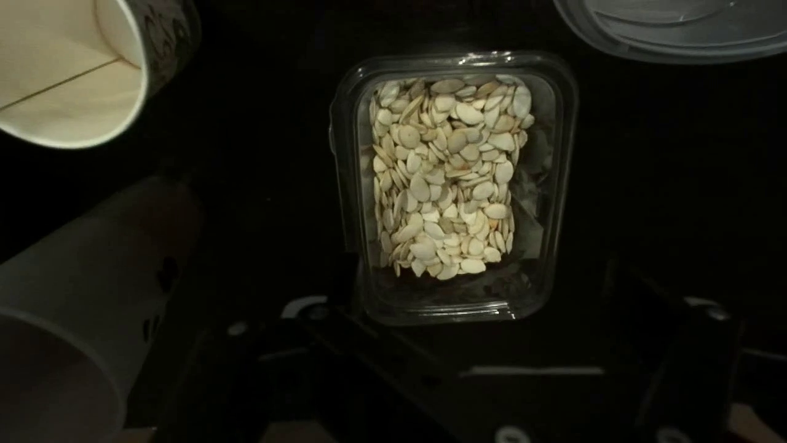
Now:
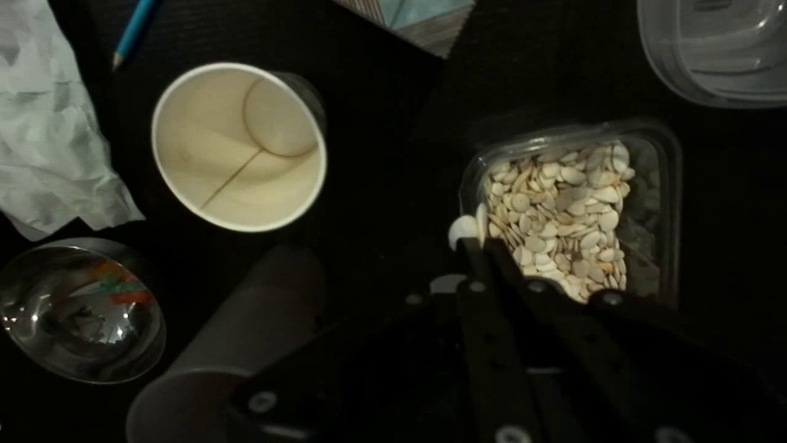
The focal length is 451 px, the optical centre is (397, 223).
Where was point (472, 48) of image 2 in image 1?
out of view
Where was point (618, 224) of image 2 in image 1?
[512, 178]
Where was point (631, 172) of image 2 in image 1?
[530, 119]
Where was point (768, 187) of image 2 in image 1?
[678, 152]
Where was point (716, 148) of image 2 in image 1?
[629, 104]
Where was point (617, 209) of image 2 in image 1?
[512, 160]
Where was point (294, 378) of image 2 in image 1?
on the gripper
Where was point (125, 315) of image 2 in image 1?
out of view
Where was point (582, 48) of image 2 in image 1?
out of view
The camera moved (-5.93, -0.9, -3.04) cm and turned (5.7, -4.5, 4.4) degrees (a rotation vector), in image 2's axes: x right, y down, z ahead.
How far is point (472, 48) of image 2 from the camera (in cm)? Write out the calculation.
Match in image 1: out of view, so can't triangulate
Depth ~ 31.6 cm
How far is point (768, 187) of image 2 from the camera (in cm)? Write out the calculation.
Match in image 1: (678, 152)
Lens distortion: small
With the camera's turn undone = (678, 152) rotated by (-5.7, 4.5, -4.4) degrees = (721, 171)
Disparity in x = 721 - 768 = -47 px
Pixels from centre = 721 - 397 = 324 px
Depth = (focal length * move right - pixels from centre * move ahead) / disparity = (451 * (-5.93) - 324 * (-3.04)) / (-47) = (-2674.43 - (-984.96)) / (-47) = -1689.47 / (-47) = 35.9 cm
